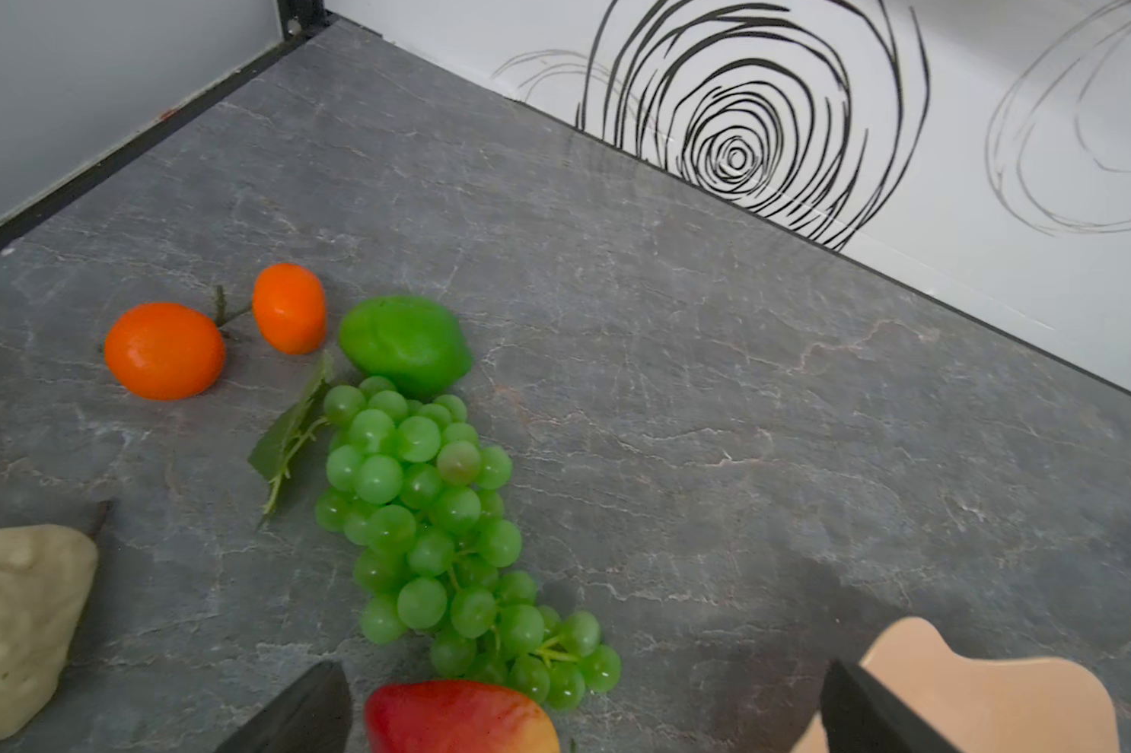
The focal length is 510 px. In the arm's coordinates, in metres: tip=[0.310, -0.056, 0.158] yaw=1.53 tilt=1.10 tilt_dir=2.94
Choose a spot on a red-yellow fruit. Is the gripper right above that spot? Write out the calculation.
Red-yellow fruit: at (463, 741)
Where the gripper would land: (492, 727)
Error right in the image ≈ -0.009 m
Error up in the image ≈ -0.003 m
Image right, in the arm's axes = (cos(yaw), sin(yaw)) = (cos(1.53), sin(1.53)) = (0.041, 0.999)
Image up, in the arm's axes = (-sin(yaw), cos(yaw)) = (-0.999, 0.041)
Move = error right * image right + error up * image up = -0.009 * (0.041, 0.999) + (-0.003) * (-0.999, 0.041) = (0.003, -0.009) m
Target = tip + move = (0.310, -0.056) + (0.003, -0.009) = (0.313, -0.065) m
Length of the move = sqrt(0.003^2 + (-0.009)^2) = 0.009 m
Lined up (within 0.02 m)? 0.009 < 0.02, so yes
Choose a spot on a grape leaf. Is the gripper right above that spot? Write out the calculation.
Grape leaf: at (291, 433)
Where the gripper would land: (492, 727)
Error right in the image ≈ -0.093 m
Error up in the image ≈ 0.098 m
Image right, in the arm's axes = (cos(yaw), sin(yaw)) = (cos(1.53), sin(1.53)) = (0.041, 0.999)
Image up, in the arm's axes = (-sin(yaw), cos(yaw)) = (-0.999, 0.041)
Move = error right * image right + error up * image up = -0.093 * (0.041, 0.999) + 0.098 * (-0.999, 0.041) = (-0.102, -0.089) m
Target = tip + move = (0.310, -0.056) + (-0.102, -0.089) = (0.208, -0.145) m
Length of the move = sqrt((-0.102)^2 + (-0.089)^2) = 0.135 m
Lined up (within 0.02 m)? 0.135 >= 0.02, so no
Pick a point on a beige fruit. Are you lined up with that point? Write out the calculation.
Beige fruit: at (11, 570)
Where the gripper would land: (492, 727)
Error right in the image ≈ -0.163 m
Error up in the image ≈ 0.042 m
Image right, in the arm's axes = (cos(yaw), sin(yaw)) = (cos(1.53), sin(1.53)) = (0.041, 0.999)
Image up, in the arm's axes = (-sin(yaw), cos(yaw)) = (-0.999, 0.041)
Move = error right * image right + error up * image up = -0.163 * (0.041, 0.999) + 0.042 * (-0.999, 0.041) = (-0.049, -0.161) m
Target = tip + move = (0.310, -0.056) + (-0.049, -0.161) = (0.261, -0.217) m
Length of the move = sqrt((-0.049)^2 + (-0.161)^2) = 0.168 m
Lined up (within 0.02 m)? 0.168 >= 0.02, so no
